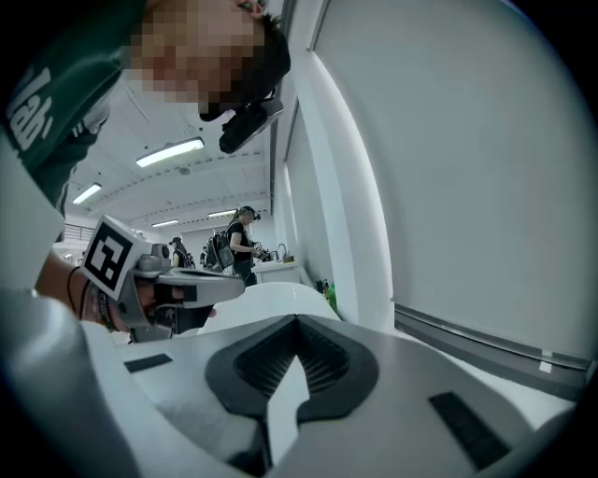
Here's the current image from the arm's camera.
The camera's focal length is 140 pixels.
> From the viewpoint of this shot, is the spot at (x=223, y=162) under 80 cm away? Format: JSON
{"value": false}
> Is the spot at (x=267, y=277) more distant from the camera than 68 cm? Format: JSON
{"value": true}
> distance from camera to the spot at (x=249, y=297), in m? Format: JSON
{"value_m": 0.865}
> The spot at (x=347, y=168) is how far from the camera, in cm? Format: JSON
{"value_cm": 52.0}
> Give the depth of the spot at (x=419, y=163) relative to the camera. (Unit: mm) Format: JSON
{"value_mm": 313}
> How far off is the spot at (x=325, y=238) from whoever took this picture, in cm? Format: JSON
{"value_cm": 109.7}
